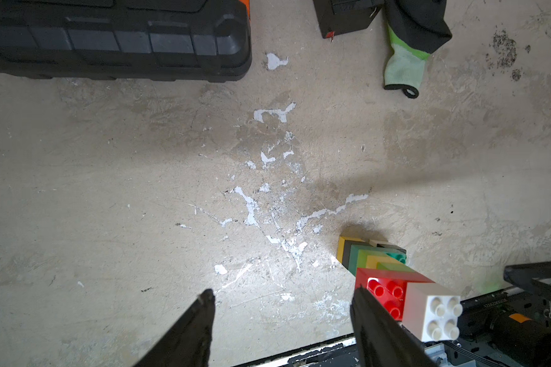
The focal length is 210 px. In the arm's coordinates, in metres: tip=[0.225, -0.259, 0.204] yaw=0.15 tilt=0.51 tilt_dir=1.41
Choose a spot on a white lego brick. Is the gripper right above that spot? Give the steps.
White lego brick: at (432, 311)
Going straight down, the gripper lands at: (265, 224)
Error right in the picture ≈ 0.112 m
Error up in the picture ≈ -0.036 m
Picture right, in the arm's axes = (cos(yaw), sin(yaw)) = (cos(0.15), sin(0.15)) = (0.989, 0.149)
Picture up, in the arm's axes = (-sin(yaw), cos(yaw)) = (-0.149, 0.989)
Move = error right × picture right + error up × picture up = 0.112 × (0.989, 0.149) + (-0.036) × (-0.149, 0.989) = (0.116, -0.019) m
Goal = tip + move = (0.225, -0.259) + (0.116, -0.019) = (0.341, -0.278) m
Length of the move = √(0.116² + (-0.019)²) = 0.118 m
Lined up (within 0.02 m)? 0.118 ≥ 0.02, so no
